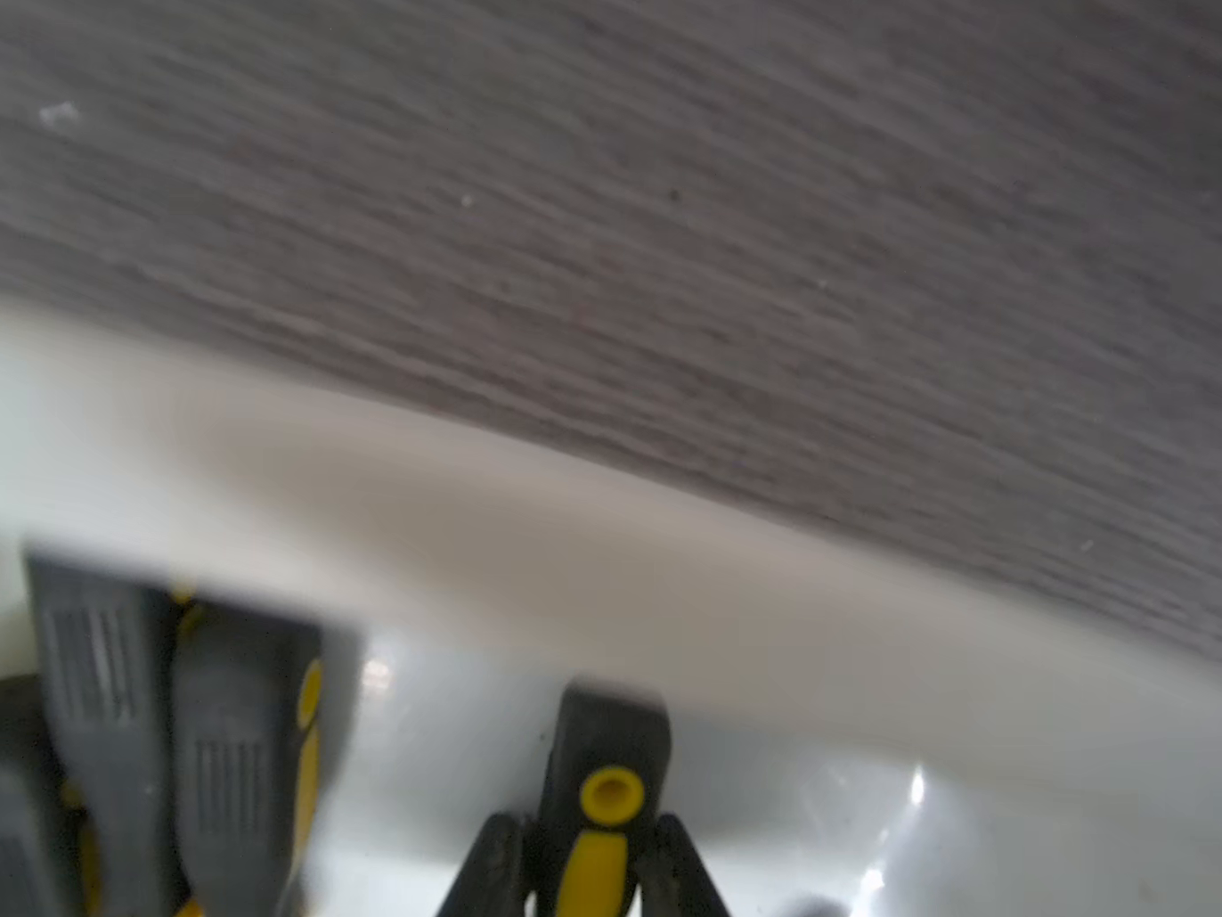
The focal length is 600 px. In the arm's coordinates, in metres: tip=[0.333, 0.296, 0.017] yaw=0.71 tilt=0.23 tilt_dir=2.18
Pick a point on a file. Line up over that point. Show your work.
File: pixel (608, 749)
Where the gripper would land: (598, 842)
Offset right in the picture: about 0.000 m
Offset up in the picture: about 0.022 m
Picture right, in the arm's axes = (cos(yaw), sin(yaw)) = (cos(0.71), sin(0.71)) = (0.758, 0.652)
Picture up, in the arm's axes = (-sin(yaw), cos(yaw)) = (-0.652, 0.758)
Move = offset right * picture right + offset up * picture up = 0.000 * (0.758, 0.652) + 0.022 * (-0.652, 0.758) = (-0.014, 0.017) m
Target = tip + move = (0.333, 0.296) + (-0.014, 0.017) = (0.319, 0.313) m
Distance to move = sqrt((-0.014)^2 + 0.017^2) = 0.022 m
Lined up before moving (within 0.02 m)? 0.022 >= 0.02, so no
